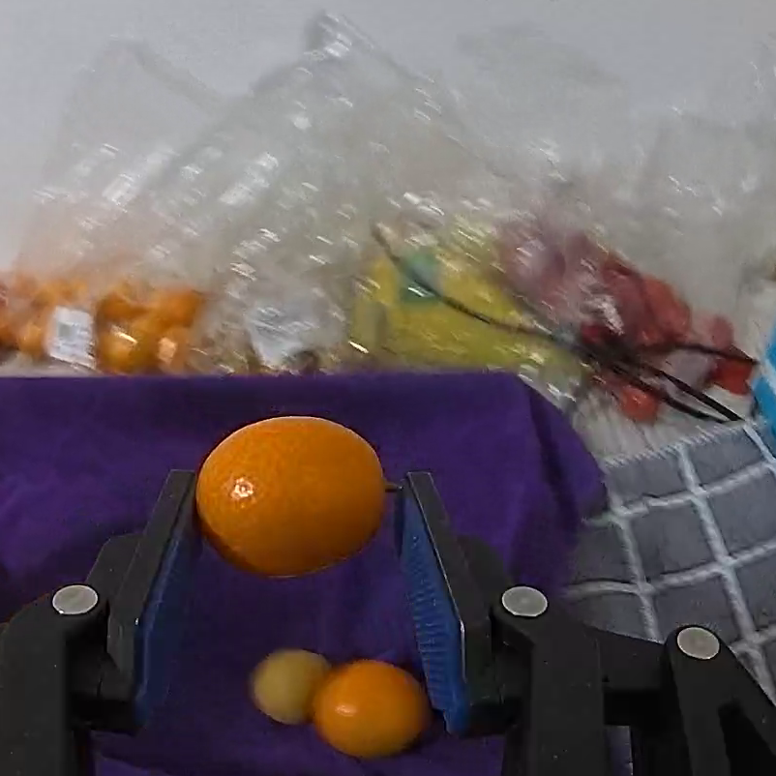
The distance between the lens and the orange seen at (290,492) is 10.3 centimetres.
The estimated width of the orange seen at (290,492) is 3.5 centimetres.
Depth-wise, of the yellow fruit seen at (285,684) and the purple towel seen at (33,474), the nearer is the yellow fruit.
